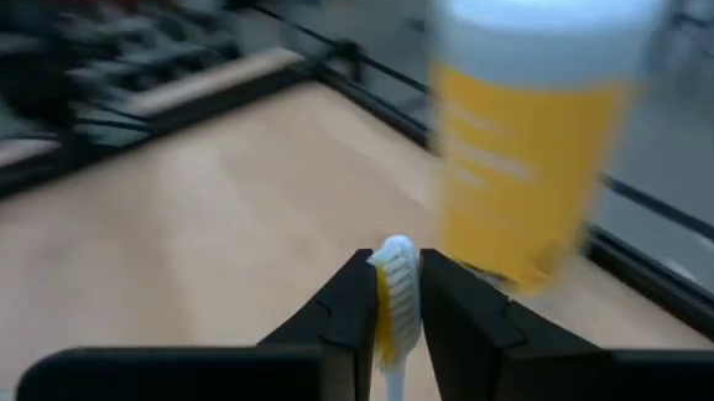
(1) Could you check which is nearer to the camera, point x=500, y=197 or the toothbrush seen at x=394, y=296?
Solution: the toothbrush seen at x=394, y=296
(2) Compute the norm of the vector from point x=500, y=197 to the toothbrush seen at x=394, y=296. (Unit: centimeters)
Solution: 16.0 centimetres
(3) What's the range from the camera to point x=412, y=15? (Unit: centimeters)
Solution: 333.3 centimetres
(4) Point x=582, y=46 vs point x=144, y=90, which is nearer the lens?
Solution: point x=582, y=46
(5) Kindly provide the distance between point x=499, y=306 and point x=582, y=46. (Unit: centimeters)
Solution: 15.0 centimetres
